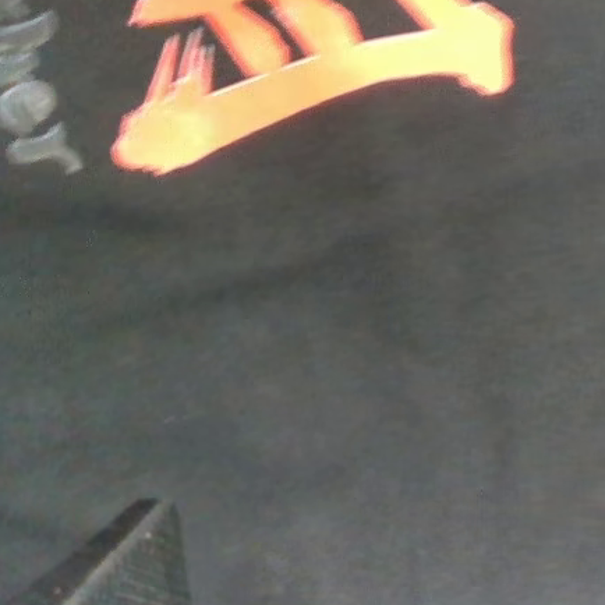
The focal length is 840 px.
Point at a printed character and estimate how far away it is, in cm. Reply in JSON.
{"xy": [321, 60], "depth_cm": 15.0}
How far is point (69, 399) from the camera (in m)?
0.155
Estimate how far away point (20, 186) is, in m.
0.150
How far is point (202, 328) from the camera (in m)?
0.157
